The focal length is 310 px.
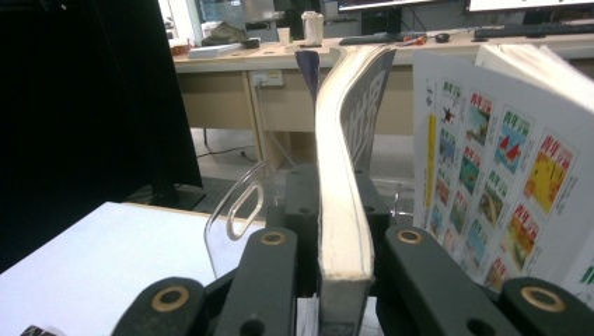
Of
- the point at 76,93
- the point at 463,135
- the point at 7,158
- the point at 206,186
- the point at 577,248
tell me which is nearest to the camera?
the point at 577,248

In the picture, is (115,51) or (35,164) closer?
(35,164)

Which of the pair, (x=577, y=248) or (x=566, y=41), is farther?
(x=566, y=41)

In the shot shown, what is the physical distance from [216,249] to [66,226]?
1405 mm

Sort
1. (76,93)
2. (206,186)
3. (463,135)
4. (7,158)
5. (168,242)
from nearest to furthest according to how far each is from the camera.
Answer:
(463,135)
(168,242)
(7,158)
(76,93)
(206,186)

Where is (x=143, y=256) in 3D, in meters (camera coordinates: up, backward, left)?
(-0.131, -0.449, 0.227)

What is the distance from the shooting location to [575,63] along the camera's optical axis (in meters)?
1.140

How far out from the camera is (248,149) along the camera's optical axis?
230.3 centimetres

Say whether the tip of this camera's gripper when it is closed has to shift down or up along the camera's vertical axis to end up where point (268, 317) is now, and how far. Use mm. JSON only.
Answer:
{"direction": "down", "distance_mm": 17}

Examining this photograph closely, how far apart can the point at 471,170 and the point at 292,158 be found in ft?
6.089

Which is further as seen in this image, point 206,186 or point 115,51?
point 206,186

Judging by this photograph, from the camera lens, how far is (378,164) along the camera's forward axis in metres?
1.984

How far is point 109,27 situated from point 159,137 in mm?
511

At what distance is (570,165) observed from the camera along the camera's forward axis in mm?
115

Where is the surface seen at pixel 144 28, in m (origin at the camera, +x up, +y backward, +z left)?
(0.578, -1.247, 0.626)

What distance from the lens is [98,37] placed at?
1.258 meters

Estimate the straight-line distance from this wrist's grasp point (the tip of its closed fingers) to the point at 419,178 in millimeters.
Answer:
214

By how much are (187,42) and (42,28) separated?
85.2 cm

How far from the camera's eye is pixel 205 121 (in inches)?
72.44

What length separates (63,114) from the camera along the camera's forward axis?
124.5cm

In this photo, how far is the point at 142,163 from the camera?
1.587 m

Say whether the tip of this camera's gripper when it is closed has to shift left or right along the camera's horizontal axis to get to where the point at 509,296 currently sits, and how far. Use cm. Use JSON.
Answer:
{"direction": "right", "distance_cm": 3.0}

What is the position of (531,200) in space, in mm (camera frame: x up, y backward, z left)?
(-15, -139, -108)

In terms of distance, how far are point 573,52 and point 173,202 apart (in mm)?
1900

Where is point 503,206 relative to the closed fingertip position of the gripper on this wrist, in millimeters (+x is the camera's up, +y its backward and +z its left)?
(-14, -51, -103)

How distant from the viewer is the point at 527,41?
1.201 metres

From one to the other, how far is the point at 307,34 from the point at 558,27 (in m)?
1.141
